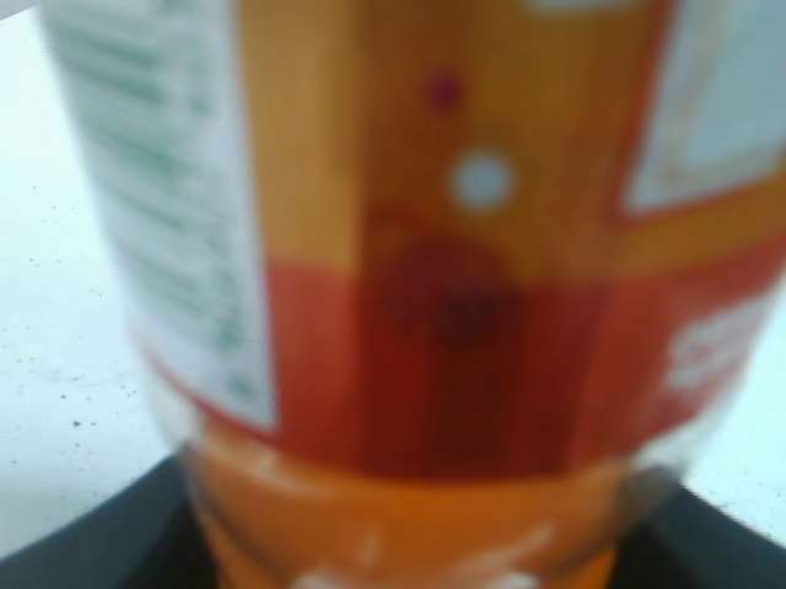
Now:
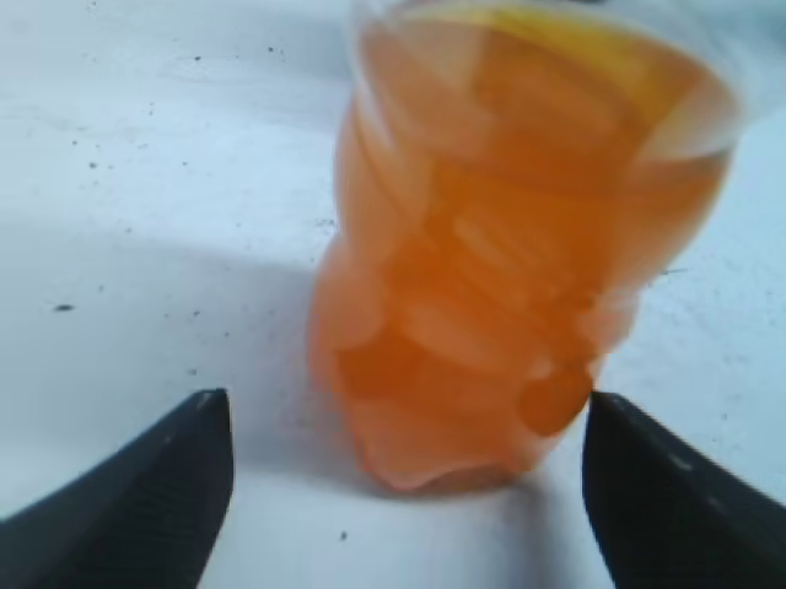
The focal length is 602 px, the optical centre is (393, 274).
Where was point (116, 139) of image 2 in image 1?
[105, 388]
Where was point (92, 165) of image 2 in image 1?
[76, 422]
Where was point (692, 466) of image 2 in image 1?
on the gripper
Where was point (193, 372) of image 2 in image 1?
out of view
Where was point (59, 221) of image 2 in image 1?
[31, 499]
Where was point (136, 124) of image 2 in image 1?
[128, 367]
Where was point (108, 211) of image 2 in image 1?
[83, 482]
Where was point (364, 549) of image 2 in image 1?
out of view
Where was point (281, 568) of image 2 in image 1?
out of view
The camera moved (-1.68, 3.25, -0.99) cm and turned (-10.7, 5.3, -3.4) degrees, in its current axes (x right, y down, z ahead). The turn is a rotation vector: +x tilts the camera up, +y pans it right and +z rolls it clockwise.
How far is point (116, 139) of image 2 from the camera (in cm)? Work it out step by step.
Match in image 1: (105, 388)
Lens distortion: small
Without the rotation = (105, 388) rotated by (10.7, -5.3, 3.4) degrees = (35, 258)
Shift in y = 258 - 139 = 119 px
Pixels from centre = 258 - 274 = -16 px
Depth = (focal length * move down - pixels from centre * move ahead) / shift = (602 * 3.25 - (-16) * (-0.99)) / 119 = (1956.5 - 15.84) / 119 = 1940.66 / 119 = 16.3 cm
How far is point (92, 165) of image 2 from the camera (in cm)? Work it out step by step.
Match in image 1: (76, 422)
Lens distortion: small
Without the rotation = (76, 422) rotated by (10.7, -5.3, 3.4) degrees = (5, 291)
Shift in y = 291 - 165 = 126 px
Pixels from centre = 291 - 274 = 17 px
Depth = (focal length * move down - pixels from centre * move ahead) / shift = (602 * 3.25 - 17 * (-0.99)) / 126 = (1956.5 - (-16.83)) / 126 = 1973.33 / 126 = 15.7 cm
